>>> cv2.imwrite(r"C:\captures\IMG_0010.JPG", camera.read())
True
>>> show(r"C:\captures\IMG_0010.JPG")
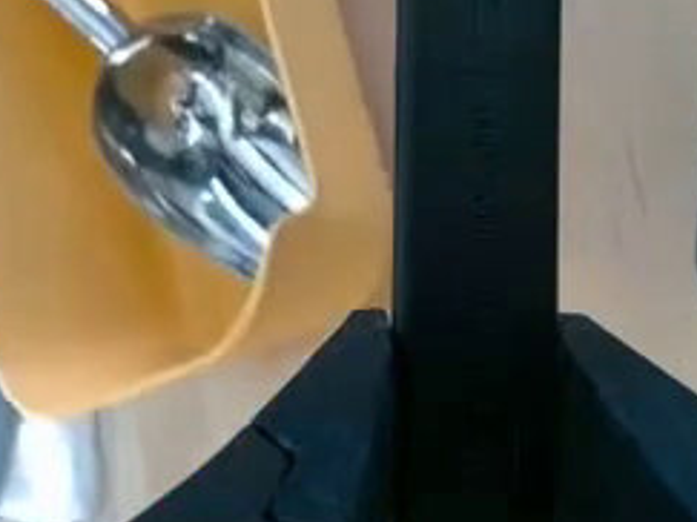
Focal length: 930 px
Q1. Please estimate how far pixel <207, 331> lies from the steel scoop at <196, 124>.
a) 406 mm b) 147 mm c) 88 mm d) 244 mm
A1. c)

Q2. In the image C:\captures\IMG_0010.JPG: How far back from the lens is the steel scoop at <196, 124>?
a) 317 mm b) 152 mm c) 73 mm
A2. a)

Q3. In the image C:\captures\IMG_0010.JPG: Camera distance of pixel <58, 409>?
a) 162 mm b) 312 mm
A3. b)

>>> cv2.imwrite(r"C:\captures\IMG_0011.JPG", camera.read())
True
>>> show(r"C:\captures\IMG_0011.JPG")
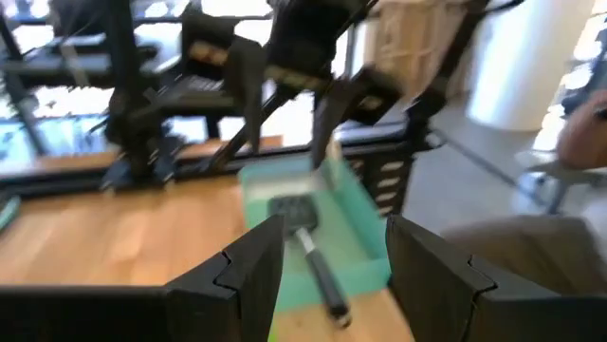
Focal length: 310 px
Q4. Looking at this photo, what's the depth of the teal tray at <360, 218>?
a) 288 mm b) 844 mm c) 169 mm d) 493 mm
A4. d)

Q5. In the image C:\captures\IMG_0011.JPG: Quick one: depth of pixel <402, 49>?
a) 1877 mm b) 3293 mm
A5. b)

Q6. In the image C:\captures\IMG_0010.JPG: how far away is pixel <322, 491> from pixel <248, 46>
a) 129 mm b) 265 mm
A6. b)

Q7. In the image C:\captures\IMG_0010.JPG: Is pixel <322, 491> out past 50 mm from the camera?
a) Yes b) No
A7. a)

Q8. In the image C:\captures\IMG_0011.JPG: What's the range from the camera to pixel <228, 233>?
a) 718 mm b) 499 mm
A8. b)

